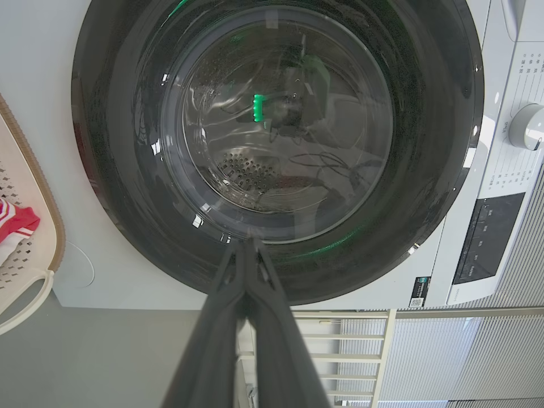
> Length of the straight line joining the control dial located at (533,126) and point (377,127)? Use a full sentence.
The distance of the control dial located at (533,126) from point (377,127) is about 15.9 centimetres.
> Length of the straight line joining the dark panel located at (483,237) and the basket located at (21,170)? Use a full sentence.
The distance of the dark panel located at (483,237) from the basket located at (21,170) is about 61.2 centimetres.
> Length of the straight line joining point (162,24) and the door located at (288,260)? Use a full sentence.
The distance of point (162,24) from the door located at (288,260) is about 30.7 centimetres.
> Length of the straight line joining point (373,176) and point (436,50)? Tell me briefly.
The distance of point (373,176) from point (436,50) is about 14.1 centimetres.
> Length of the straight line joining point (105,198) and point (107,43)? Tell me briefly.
The distance of point (105,198) from point (107,43) is about 17.3 centimetres.
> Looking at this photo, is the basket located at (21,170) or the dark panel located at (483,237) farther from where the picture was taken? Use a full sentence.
Between the basket located at (21,170) and the dark panel located at (483,237), the greater distance from the camera belongs to the dark panel.
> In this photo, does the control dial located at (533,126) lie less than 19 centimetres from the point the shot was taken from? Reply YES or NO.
NO
